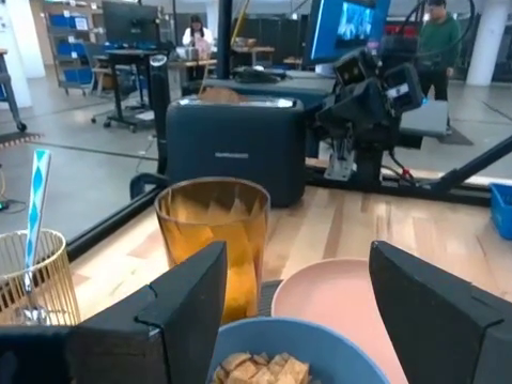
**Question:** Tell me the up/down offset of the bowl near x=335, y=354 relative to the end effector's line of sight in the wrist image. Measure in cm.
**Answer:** 14.7 cm down

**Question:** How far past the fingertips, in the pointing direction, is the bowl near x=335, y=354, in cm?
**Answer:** Approximately 10.8 cm

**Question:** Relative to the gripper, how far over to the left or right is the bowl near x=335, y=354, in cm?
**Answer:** 4.0 cm to the right

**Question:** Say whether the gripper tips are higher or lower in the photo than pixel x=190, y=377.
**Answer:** Higher

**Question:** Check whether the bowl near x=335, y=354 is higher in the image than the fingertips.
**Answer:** No

